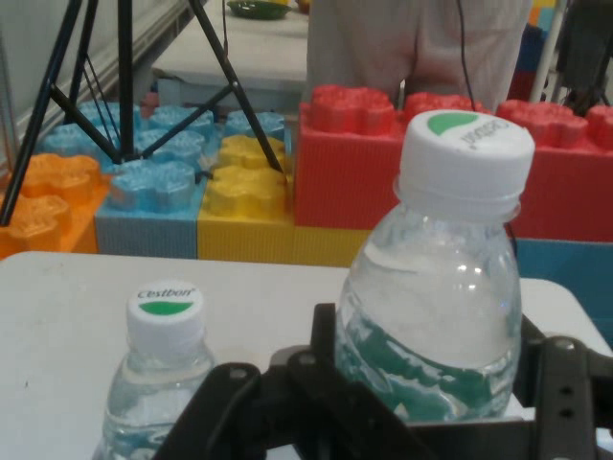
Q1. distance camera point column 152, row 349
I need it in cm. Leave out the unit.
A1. 23.9

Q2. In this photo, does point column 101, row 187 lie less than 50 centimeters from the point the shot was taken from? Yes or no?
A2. No

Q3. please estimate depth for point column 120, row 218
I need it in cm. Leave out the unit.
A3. 86.9

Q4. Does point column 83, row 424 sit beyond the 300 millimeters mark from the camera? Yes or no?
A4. Yes

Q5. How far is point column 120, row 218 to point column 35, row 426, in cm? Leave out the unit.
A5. 48.9

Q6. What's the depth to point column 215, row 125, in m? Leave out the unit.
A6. 1.225

